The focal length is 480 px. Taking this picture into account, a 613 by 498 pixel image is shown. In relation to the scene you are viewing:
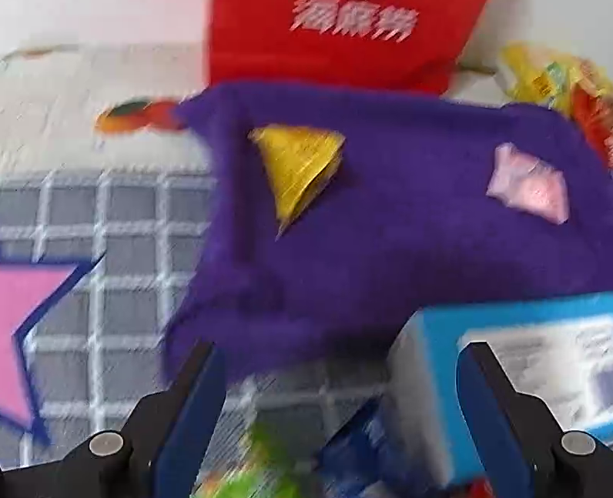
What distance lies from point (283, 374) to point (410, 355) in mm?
72

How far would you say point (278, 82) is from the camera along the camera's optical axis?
0.352 metres

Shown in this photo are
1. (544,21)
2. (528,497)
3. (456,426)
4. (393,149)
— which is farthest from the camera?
(544,21)

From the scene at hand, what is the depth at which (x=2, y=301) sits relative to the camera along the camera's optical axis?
247 millimetres

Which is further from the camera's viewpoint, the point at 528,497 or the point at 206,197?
the point at 206,197

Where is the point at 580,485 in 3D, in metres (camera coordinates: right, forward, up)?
(0.044, 0.062, -0.040)

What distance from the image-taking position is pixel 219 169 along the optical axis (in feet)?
0.971

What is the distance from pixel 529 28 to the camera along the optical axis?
1.620 feet

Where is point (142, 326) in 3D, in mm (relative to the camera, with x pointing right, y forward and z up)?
(-95, 259, -45)

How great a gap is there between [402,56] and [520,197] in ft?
0.507

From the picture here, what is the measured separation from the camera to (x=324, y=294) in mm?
289

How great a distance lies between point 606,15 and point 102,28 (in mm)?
620

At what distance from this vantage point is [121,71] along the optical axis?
1.291 feet

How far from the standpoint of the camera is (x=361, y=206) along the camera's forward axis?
337mm

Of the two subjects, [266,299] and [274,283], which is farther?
[274,283]

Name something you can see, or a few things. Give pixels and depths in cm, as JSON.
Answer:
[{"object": "blue box", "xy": [535, 365], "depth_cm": 21.8}]

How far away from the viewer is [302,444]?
236 millimetres

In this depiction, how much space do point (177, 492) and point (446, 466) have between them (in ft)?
0.493
